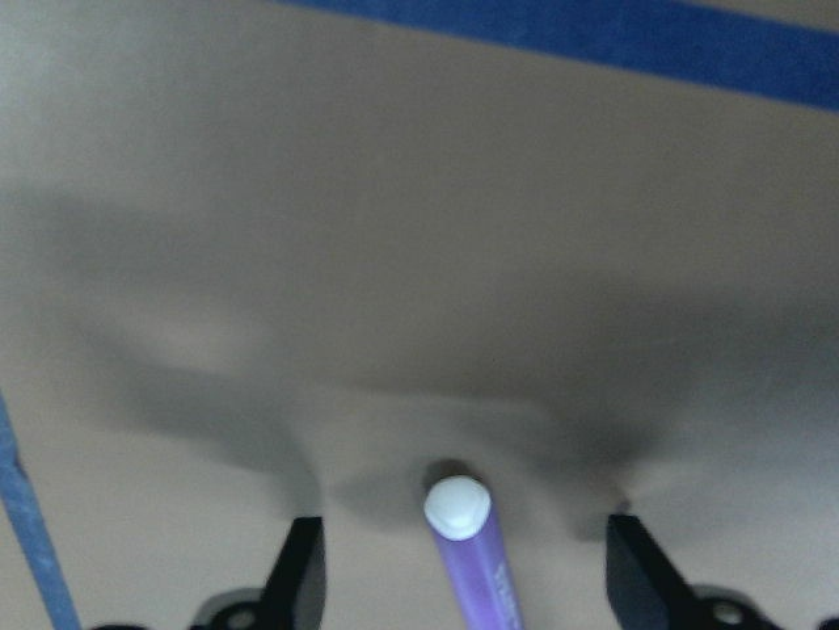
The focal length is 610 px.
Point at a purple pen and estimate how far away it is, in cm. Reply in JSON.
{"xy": [462, 515], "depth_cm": 13.5}
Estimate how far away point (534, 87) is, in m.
0.091
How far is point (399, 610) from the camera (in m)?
0.179
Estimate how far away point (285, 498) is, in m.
0.152
